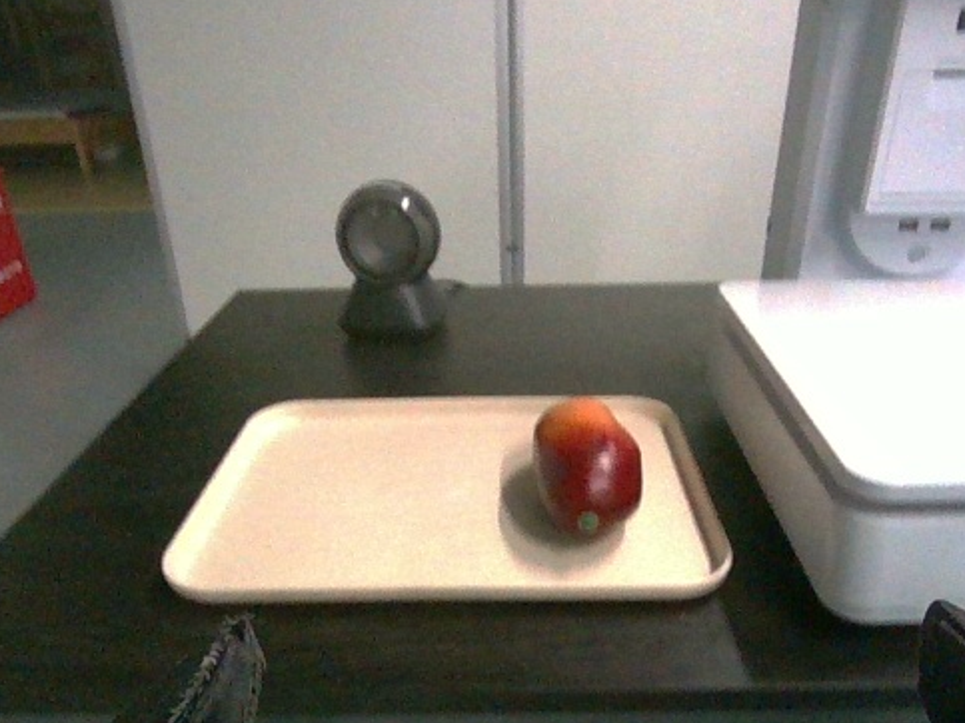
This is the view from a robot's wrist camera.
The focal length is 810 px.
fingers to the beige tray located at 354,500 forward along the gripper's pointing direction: 34.1cm.
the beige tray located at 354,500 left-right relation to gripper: Left.
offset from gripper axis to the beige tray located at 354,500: Left by 10.3cm; down by 19.5cm.
